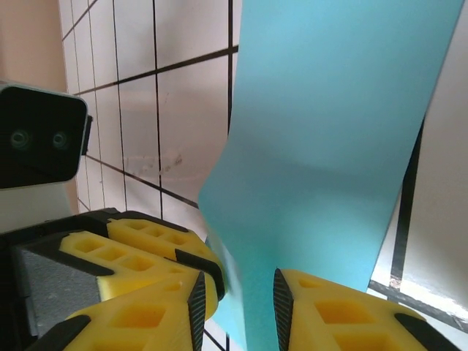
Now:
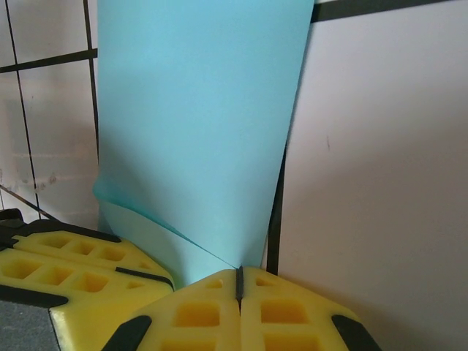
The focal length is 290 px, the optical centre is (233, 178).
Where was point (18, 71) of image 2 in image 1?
[157, 74]
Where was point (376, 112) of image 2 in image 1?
out of view
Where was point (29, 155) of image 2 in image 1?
[158, 141]
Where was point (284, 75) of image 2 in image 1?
[429, 43]
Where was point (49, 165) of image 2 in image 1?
[176, 149]
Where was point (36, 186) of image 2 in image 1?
[160, 169]
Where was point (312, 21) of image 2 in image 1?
out of view
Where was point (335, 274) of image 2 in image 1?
out of view
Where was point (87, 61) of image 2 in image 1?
[226, 57]
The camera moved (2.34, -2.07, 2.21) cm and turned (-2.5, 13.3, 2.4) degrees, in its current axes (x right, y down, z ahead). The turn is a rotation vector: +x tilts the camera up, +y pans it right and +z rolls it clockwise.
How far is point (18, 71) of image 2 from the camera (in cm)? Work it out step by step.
Same point in image 1: (157, 74)
Lens distortion: small
Without the rotation = (157, 74) rotated by (2.5, -13.3, -2.4) degrees = (71, 54)
Parallax in x = 71 - 18 = 53 px
Pixels from centre = 71 - 233 = -162 px
Depth = (focal length · move right - pixels from centre · move ahead) / parallax = (290 · 2.34 - (-162) · 2.21) / 53 = (678.6 - (-358.02)) / 53 = 1036.62 / 53 = 19.6 cm
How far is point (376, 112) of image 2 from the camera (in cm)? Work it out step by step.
Same point in image 1: out of view, so can't triangulate
Estimated depth ≈ 6.2 cm
